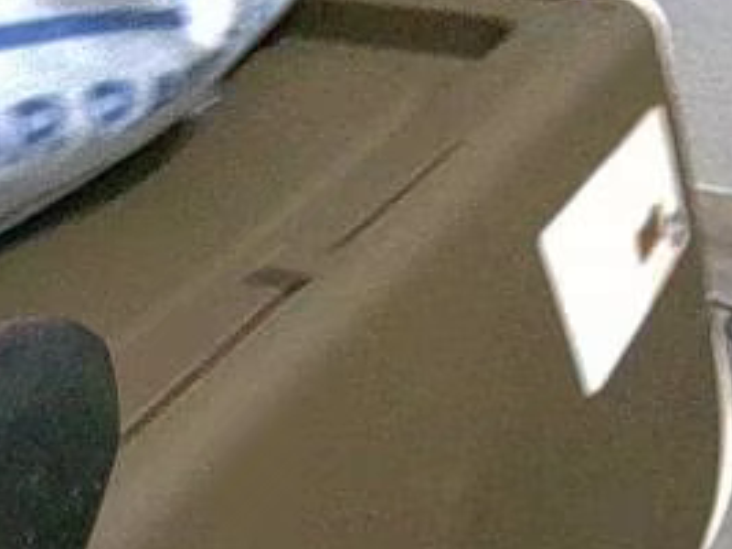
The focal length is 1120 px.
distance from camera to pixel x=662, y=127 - 35.6 cm.
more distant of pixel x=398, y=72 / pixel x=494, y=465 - Pixel x=398, y=72.
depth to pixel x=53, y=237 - 28.2 cm.
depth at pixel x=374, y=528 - 22.1 cm.
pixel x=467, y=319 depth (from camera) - 25.1 cm.
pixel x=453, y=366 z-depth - 24.6 cm.
